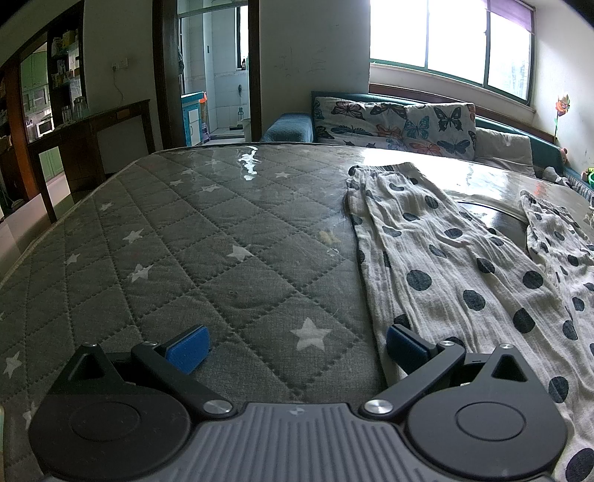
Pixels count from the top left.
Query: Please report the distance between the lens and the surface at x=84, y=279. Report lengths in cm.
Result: 19.8 cm
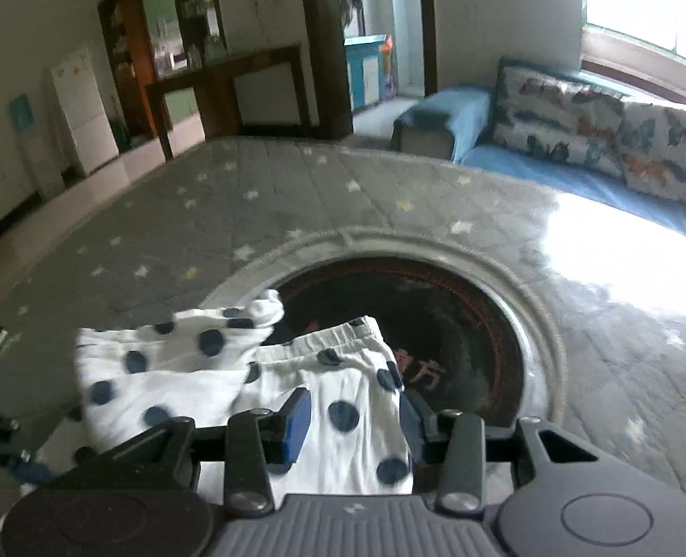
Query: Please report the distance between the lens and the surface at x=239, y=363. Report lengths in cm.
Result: 23.8 cm
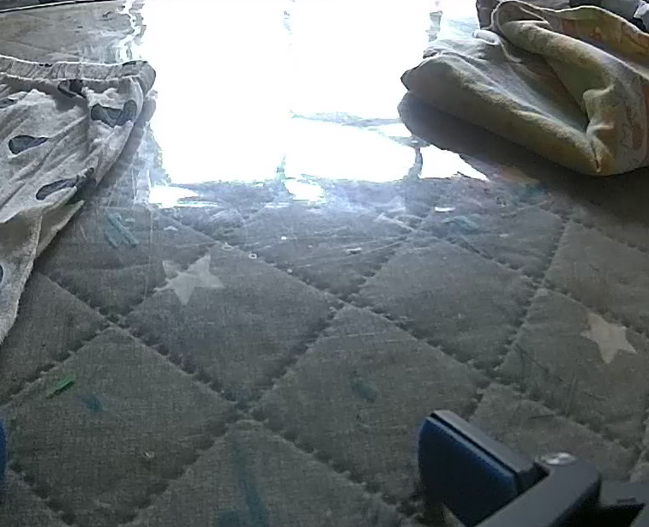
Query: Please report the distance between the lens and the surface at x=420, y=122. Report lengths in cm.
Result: 33.4 cm
